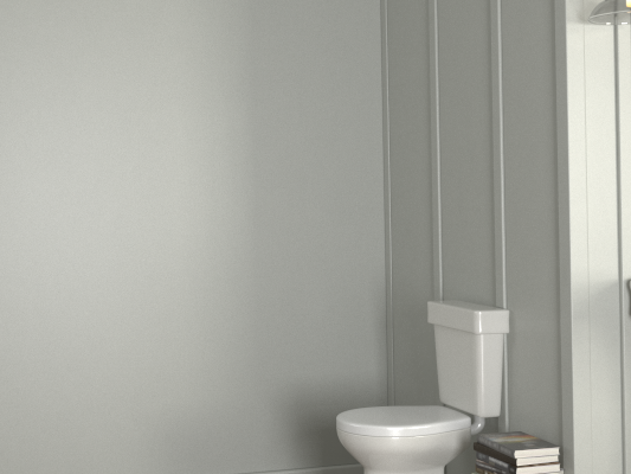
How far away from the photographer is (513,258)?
344cm

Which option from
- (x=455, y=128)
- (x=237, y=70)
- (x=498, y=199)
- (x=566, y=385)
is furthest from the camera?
(x=237, y=70)

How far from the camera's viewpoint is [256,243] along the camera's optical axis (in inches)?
159

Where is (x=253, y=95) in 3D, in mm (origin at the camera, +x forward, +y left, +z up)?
(4012, 235, 543)

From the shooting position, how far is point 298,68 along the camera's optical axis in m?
4.08

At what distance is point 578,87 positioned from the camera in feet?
10.3

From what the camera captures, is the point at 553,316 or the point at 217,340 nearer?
the point at 553,316

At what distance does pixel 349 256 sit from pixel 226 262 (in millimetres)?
508

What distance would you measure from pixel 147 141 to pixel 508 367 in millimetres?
1495

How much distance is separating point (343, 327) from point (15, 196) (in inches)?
54.5

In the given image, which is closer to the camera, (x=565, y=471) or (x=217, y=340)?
(x=565, y=471)

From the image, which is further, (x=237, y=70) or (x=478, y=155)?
(x=237, y=70)

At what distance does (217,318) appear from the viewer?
399cm

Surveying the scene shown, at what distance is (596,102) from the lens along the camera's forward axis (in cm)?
318

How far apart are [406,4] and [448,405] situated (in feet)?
4.89

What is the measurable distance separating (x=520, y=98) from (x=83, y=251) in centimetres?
161

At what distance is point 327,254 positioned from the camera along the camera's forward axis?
13.6 feet

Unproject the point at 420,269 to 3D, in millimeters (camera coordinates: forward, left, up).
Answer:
(4000, -384, -119)

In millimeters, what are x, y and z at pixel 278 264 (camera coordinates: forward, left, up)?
(4078, 144, -107)

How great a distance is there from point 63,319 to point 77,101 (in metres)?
0.80

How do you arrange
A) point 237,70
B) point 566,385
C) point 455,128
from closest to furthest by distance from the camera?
point 566,385 < point 455,128 < point 237,70

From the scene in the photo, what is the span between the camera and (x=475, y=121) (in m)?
3.61

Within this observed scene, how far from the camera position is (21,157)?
12.1ft
